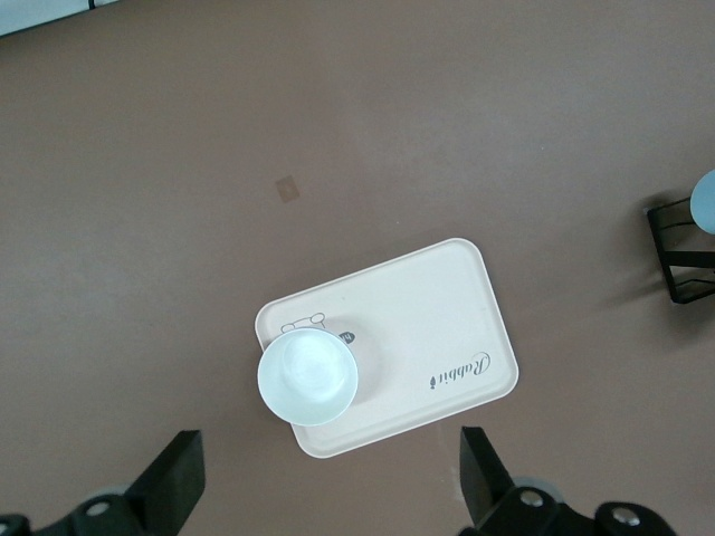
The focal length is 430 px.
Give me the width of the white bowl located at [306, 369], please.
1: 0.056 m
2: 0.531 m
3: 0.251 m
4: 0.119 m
4
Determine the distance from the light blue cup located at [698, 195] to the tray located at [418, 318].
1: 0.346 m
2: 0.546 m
1
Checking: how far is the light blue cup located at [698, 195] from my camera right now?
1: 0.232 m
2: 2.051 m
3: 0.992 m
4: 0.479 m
4
